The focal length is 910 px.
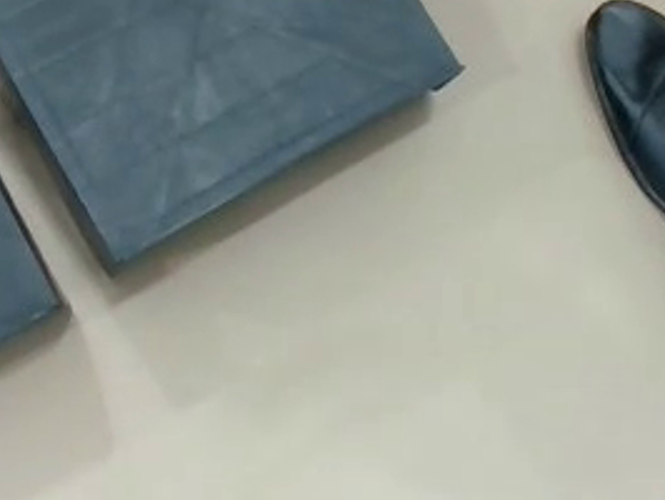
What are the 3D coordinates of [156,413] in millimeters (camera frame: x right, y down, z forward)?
(-94, 87, 470)

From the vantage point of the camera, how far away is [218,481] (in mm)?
461

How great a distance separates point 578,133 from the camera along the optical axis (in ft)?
1.787

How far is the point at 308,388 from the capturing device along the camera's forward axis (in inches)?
18.93

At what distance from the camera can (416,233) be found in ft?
1.688

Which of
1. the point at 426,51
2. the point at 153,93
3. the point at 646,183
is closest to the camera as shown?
the point at 153,93

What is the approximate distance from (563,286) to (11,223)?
306mm

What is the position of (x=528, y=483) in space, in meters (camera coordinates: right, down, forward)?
(0.108, 0.127, 0.474)

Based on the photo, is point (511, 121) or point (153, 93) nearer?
point (153, 93)

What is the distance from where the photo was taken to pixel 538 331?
502 millimetres

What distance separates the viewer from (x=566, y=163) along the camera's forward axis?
0.537m

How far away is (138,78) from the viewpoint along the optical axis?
445 mm

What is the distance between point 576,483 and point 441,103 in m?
0.238

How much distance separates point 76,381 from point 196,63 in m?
0.181

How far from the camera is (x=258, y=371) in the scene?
1.581 feet

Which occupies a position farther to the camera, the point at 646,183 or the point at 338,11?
the point at 646,183

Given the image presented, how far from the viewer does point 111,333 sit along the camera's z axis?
18.95 inches

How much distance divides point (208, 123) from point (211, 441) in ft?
0.545

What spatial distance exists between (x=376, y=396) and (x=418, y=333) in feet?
0.140

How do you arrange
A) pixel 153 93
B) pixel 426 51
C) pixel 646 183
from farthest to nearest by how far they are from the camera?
1. pixel 646 183
2. pixel 426 51
3. pixel 153 93

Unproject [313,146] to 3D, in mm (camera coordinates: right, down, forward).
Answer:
(-9, -53, 460)

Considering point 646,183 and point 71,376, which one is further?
point 646,183

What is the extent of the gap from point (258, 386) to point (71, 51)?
202 mm
